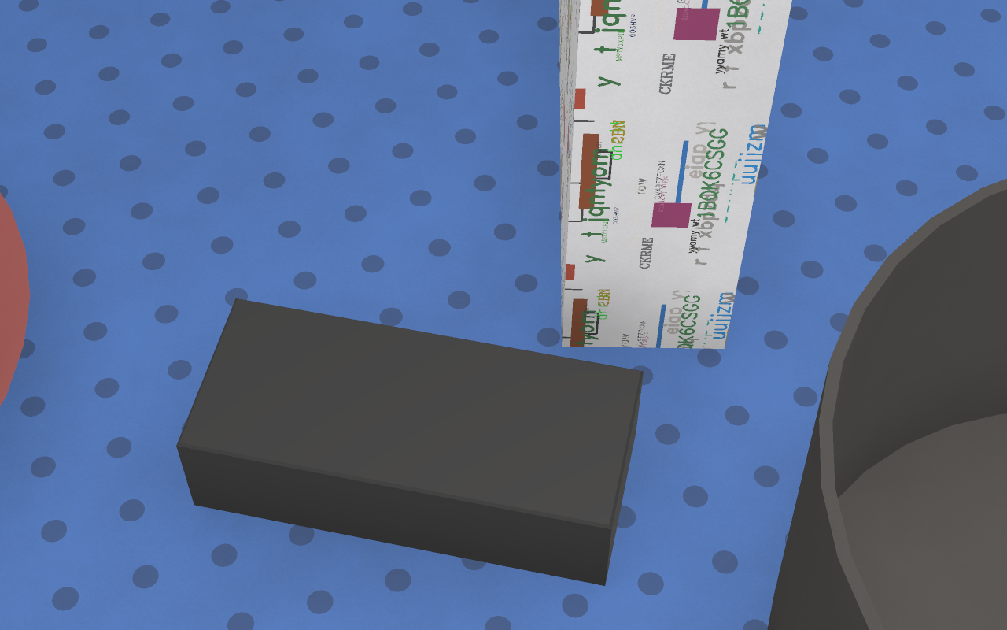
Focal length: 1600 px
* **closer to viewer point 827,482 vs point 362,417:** point 827,482
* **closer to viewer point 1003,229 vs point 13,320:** point 1003,229
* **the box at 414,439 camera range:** 450 mm
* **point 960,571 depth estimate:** 459 mm
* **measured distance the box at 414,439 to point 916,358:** 141 mm
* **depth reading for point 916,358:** 442 mm
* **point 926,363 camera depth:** 449 mm
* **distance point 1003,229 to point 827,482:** 106 mm
